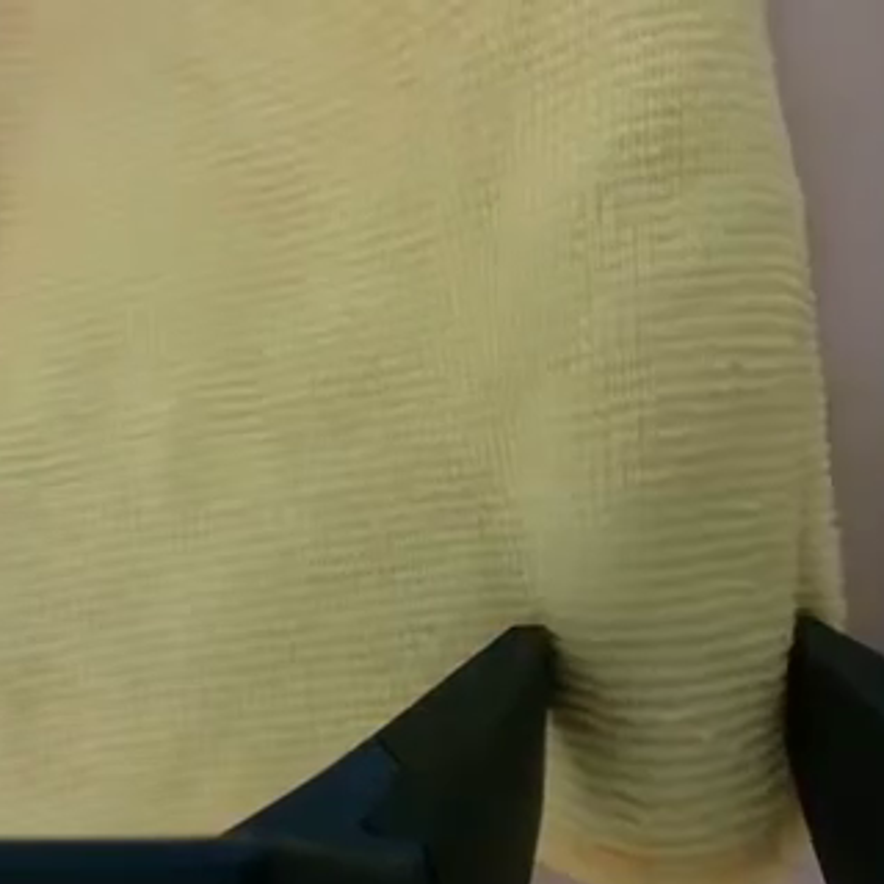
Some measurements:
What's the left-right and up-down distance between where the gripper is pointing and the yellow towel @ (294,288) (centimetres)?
left by 4.7, then up by 4.2

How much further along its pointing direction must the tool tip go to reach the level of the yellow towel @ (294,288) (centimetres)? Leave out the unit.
2.2

